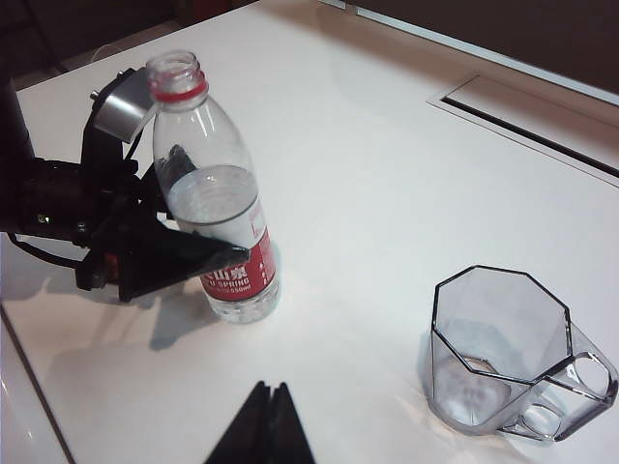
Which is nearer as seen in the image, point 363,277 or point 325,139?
point 363,277

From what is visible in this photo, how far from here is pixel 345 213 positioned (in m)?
0.476

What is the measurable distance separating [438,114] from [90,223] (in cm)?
46.0

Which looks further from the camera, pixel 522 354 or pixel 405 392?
pixel 405 392

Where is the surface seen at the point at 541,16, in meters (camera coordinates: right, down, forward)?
(0.298, -0.282, 0.582)

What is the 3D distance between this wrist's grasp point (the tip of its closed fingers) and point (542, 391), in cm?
21.6

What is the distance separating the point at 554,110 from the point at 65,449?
2.119 ft

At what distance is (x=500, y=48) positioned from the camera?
2.138 ft

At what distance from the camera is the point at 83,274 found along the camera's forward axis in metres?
0.278

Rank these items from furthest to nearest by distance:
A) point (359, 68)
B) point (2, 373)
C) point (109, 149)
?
1. point (359, 68)
2. point (2, 373)
3. point (109, 149)

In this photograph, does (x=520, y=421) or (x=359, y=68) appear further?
(x=359, y=68)

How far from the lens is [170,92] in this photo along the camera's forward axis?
9.14 inches

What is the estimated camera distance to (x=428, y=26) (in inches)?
28.38

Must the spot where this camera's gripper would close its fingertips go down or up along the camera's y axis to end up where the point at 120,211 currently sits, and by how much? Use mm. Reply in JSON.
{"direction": "up", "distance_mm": 50}

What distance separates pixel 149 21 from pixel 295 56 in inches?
87.90

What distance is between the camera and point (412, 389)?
1.120 feet

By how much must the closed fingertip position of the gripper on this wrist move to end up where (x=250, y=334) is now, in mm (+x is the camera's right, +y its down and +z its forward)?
(-47, 53, 286)

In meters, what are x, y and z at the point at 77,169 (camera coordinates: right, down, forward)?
(-0.163, -0.042, 0.304)

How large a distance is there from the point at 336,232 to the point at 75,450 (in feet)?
0.945

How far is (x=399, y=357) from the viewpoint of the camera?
0.360 meters

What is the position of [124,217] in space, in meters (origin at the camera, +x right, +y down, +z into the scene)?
(-0.122, -0.008, 0.283)

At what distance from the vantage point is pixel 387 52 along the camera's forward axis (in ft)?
2.369

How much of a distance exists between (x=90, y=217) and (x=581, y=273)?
16.22 inches

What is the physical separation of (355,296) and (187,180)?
0.205 m

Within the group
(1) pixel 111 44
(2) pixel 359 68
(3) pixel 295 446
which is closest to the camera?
(3) pixel 295 446

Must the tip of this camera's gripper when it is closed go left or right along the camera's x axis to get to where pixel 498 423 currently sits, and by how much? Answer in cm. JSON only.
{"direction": "right", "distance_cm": 12.9}

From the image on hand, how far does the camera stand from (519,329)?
300mm
